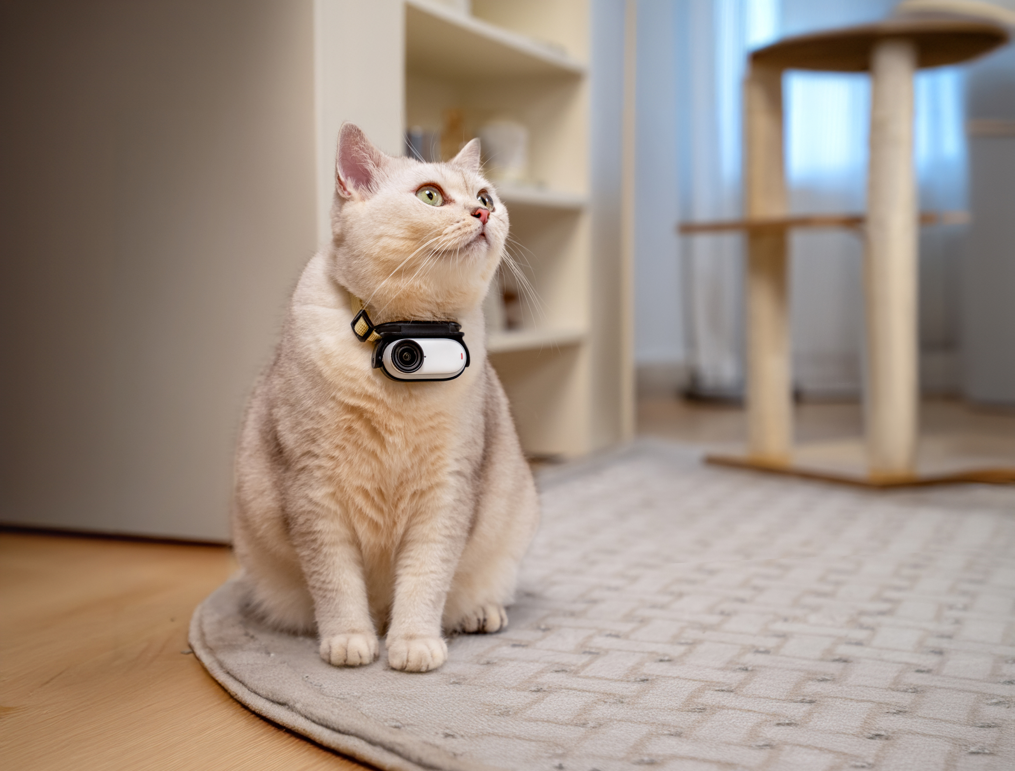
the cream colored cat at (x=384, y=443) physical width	19.1 centimeters.
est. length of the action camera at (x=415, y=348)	8.2 centimeters.
